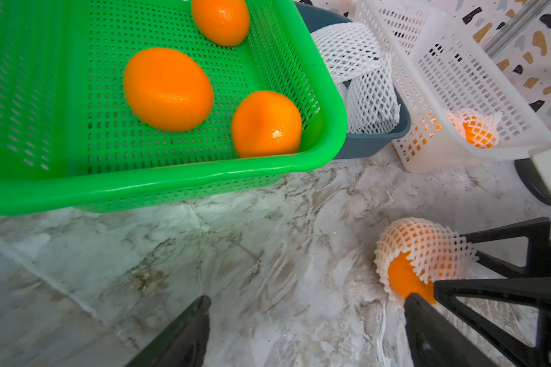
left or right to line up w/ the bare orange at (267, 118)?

Easy: left.

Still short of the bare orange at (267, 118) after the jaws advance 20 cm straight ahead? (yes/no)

no

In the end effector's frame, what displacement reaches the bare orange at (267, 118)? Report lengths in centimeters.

It's 3.6 cm to the left, 4.4 cm up and 14.2 cm forward in the gripper's frame.

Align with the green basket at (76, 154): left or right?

The answer is left.

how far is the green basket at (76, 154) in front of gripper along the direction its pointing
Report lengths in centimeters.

Close to 12.2 cm.

